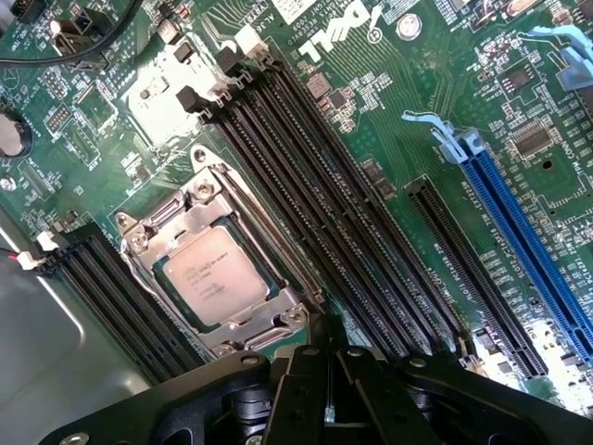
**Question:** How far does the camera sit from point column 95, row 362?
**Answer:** 20.0 centimetres

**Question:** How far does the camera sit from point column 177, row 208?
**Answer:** 16.4 centimetres

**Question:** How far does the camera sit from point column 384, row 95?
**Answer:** 13.1 centimetres

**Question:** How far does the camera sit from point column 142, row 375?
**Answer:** 21.5 centimetres

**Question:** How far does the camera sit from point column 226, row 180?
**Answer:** 15.4 centimetres

